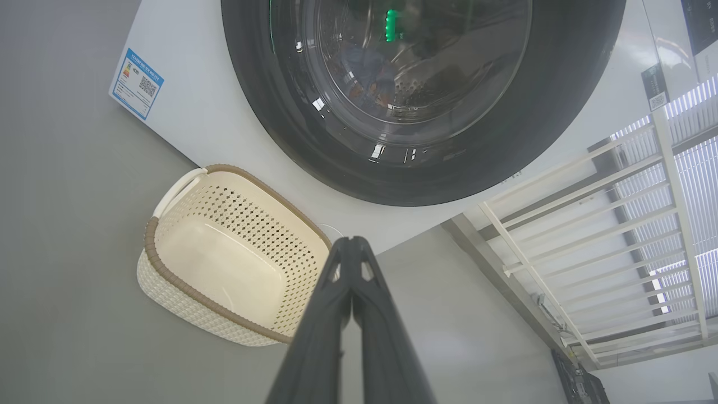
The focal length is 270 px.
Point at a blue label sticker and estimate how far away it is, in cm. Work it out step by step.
Location: (138, 85)
Endpoints: (118, 75), (157, 94)
Apparent size = sqrt((157 - 118)^2 + (94 - 75)^2) = 43 px
Actual size: about 7.3 cm
Distance = focal length * actual size / apparent size = 270 * 7.3 / 43 = 45.8 cm
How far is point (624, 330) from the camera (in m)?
1.905
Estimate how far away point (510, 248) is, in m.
1.713
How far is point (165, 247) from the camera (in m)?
0.433
